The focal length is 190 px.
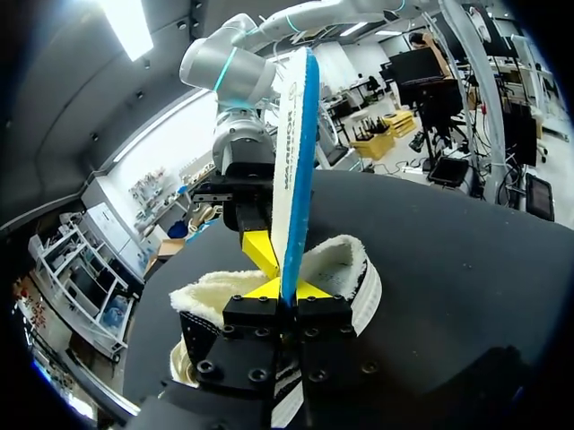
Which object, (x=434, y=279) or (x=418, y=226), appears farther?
(x=418, y=226)

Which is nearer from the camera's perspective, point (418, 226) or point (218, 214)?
point (418, 226)

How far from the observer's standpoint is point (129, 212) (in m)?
3.447

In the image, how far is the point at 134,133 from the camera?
298.7 centimetres

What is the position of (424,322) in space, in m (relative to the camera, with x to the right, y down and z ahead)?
(0.107, 0.089, 0.100)

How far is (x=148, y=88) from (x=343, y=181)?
4660mm

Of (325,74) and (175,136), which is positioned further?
(325,74)

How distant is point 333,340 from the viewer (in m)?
0.061

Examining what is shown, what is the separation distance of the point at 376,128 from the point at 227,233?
2.176 meters

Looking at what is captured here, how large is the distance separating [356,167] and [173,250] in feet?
5.801

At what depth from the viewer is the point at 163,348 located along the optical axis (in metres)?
0.204

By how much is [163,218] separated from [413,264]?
4.748 m

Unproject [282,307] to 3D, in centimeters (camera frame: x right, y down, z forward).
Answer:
(-0.3, 5.3, 9.2)

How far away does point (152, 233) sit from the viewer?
2.724 m

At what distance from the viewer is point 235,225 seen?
24.9 centimetres

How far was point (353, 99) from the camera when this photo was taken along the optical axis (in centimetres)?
482.0

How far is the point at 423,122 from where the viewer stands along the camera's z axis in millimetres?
1108

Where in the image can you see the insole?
(295, 151)
